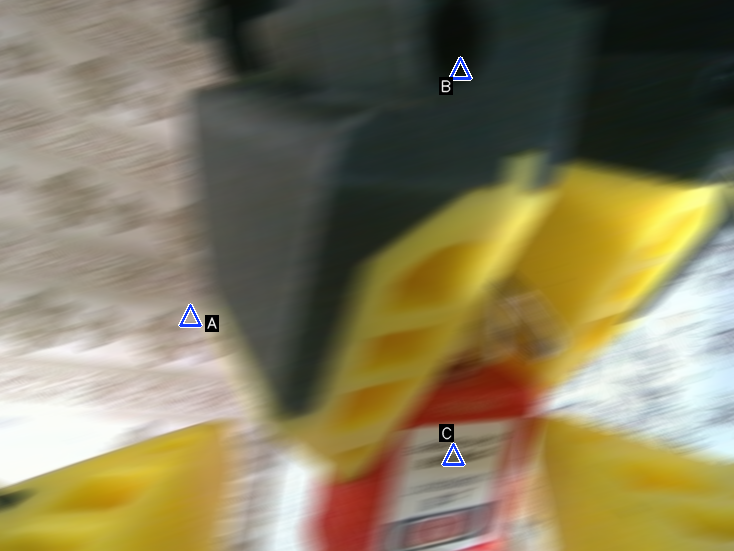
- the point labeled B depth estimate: 0.035 m.
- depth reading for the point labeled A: 0.581 m.
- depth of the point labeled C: 0.083 m.
